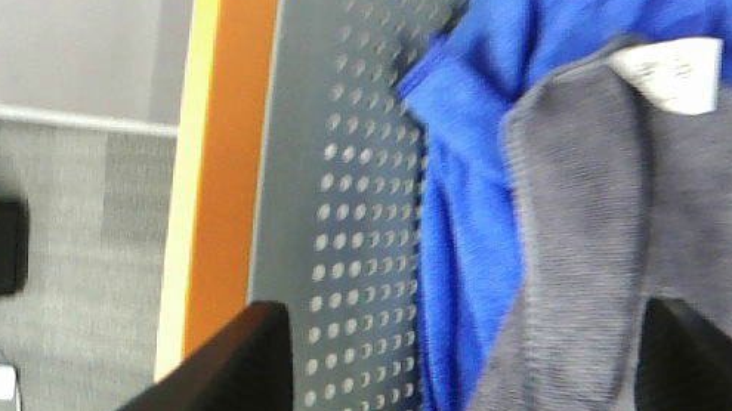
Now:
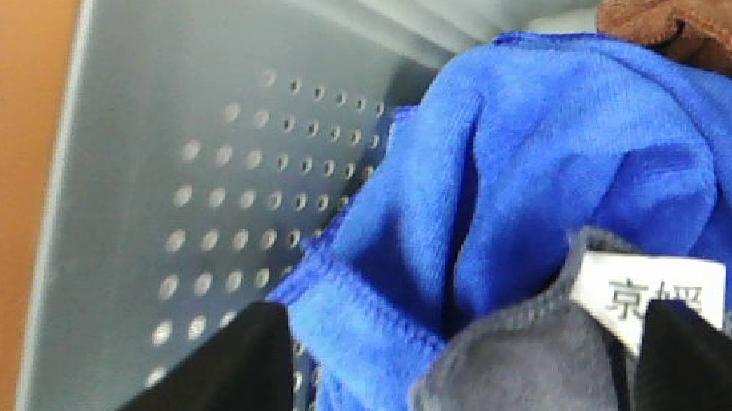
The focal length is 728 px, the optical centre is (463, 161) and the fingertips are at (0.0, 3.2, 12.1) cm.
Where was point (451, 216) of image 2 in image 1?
[525, 35]
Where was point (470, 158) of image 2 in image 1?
out of view
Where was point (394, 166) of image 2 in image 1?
[483, 4]
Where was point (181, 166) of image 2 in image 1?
out of view
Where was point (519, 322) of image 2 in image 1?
[573, 75]
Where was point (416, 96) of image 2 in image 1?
out of view
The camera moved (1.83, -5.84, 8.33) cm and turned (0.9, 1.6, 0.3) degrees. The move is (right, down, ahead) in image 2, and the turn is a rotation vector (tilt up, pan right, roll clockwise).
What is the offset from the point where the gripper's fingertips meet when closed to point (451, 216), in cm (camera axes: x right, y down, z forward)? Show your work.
Same point in image 1: (525, 35)
Lens distortion: small
With the camera's turn undone = (525, 35) rotated by (-0.9, -1.6, -0.3) degrees = (504, 47)
Parallax in y = 47 - 216 = -169 px
Pixels from centre = 47 - 161 = -114 px
Depth = (focal length · move down - pixels from centre · move ahead) / parallax = (728 · (-5.84) - (-114) · 8.33) / (-169) = (-4251.52 - (-949.62)) / (-169) = -3301.9 / (-169) = 19.5 cm
Right of the camera = (x - centre x) · depth / focal length = (451 - 463) · 19.5 / 728 = -0.3 cm
Down from the camera = (y - centre y) · depth / focal length = (216 - 161) · 19.5 / 728 = 1.5 cm
From the fingertips = (right, down, depth) - fingertips = (-0.3, 1.5, 19.5) - (0.0, 3.2, 12.1) = (-0.3, -1.7, 7.4) cm
Between the fingers? no
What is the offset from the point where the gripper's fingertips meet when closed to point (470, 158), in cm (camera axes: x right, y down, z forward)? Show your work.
Same point in image 1: out of view, so can't triangulate
Estimated depth ≈ 20.7 cm
Right of the camera = (x - centre x) · depth / focal length = (470 - 463) · 20.7 / 728 = 0.2 cm
Down from the camera = (y - centre y) · depth / focal length = (158 - 161) · 20.7 / 728 = -0.1 cm
From the fingertips = (right, down, depth) - fingertips = (0.2, -0.1, 20.7) - (0.0, 3.2, 12.1) = (0.2, -3.3, 8.6) cm
Between the fingers? no
